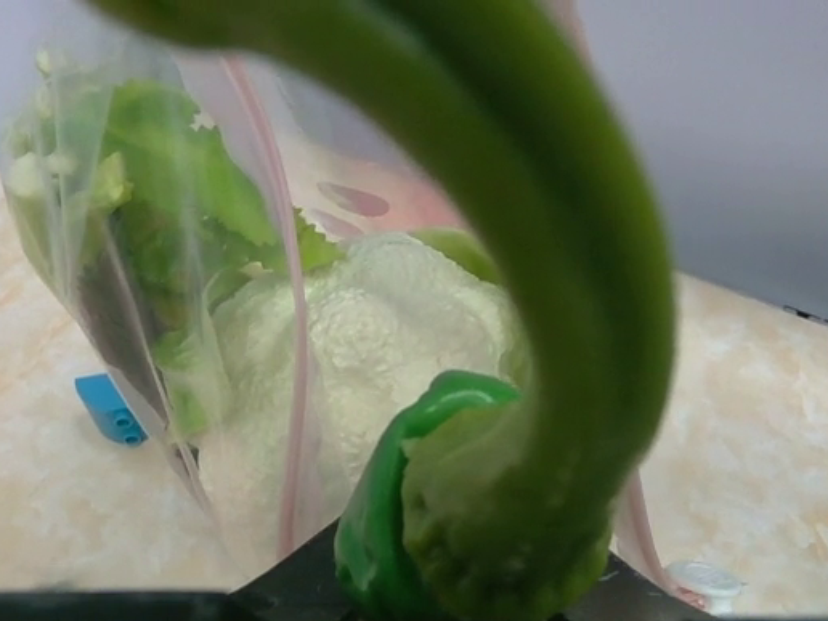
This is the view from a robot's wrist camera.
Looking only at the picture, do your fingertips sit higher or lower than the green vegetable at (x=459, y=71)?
Lower
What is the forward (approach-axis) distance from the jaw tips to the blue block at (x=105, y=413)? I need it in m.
Approx. 0.152 m
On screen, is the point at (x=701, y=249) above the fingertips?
Yes
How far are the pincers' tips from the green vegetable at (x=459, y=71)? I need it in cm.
Approx. 11.2 cm
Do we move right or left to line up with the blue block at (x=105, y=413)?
Left
